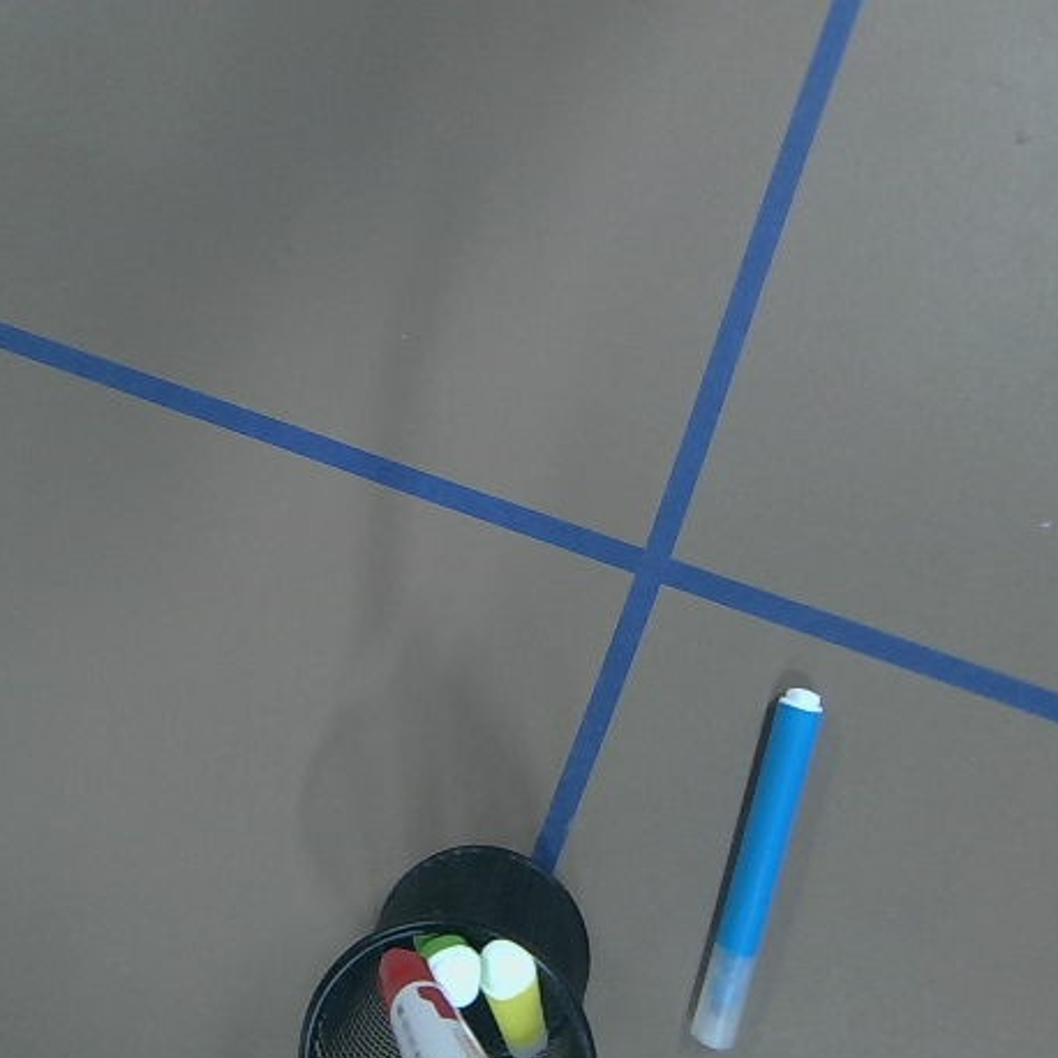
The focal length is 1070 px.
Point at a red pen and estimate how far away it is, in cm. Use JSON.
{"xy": [433, 1017], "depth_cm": 22.4}
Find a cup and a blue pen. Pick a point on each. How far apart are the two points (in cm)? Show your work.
Cup: pixel (345, 1042), depth ≈ 34.2 cm
Blue pen: pixel (756, 876), depth ≈ 38.5 cm
Offset in the image plane ≈ 14.9 cm
Depth offset = 38.5 - 34.2 = 4.3 cm
Total distance = √(offset in the image plane² + depth offset²) = √(14.9² + 4.3²) = 15.5 cm
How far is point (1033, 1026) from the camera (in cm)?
38.3
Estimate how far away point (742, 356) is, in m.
0.40
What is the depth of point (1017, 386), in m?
0.38
